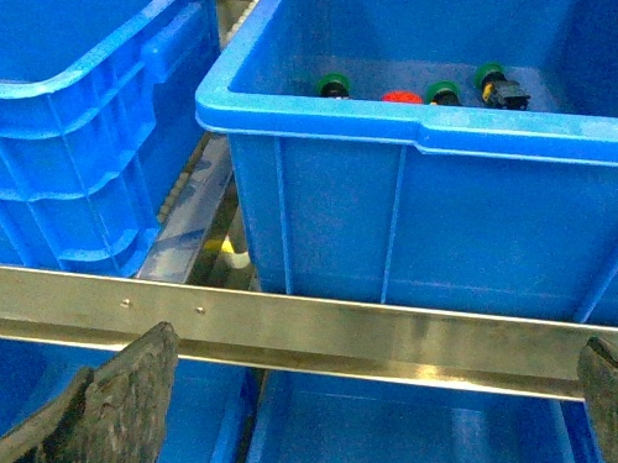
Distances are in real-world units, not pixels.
How far apart, point to point, are the spot at (145, 343) and the spot at (258, 310)? Reply in plain English.
That's roughly 23 cm.
What's the camera depth reading for the spot at (539, 283)? Reply in plain English.
It's about 31 cm away.
From this vantage point, how far off is the spot at (258, 310)? Reply in plain English.
The camera is 32 cm from the spot at (258, 310).
Which has the larger depth value, the spot at (452, 319) or the spot at (376, 26)? Reply in plain English.
I'd go with the spot at (376, 26).
Let me know the depth of the spot at (258, 300). Reply in plain English.
The depth is 32 cm.
I'd like the distance from the camera to the spot at (145, 343). Reply in plain English.
I'd say 10 cm.
Estimate the real-world distance between the spot at (376, 26) and the spot at (512, 314). Reply in plain English.
About 46 cm.
